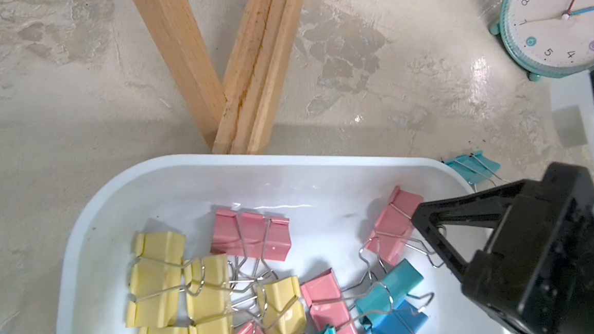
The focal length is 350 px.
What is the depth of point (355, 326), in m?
0.235
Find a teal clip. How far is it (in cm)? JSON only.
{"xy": [472, 165], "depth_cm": 32.9}
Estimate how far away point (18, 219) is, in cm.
19.7
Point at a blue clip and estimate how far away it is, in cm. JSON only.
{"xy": [400, 281], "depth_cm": 25.8}
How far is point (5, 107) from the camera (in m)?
0.207
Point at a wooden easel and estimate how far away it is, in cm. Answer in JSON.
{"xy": [232, 109], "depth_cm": 21.0}
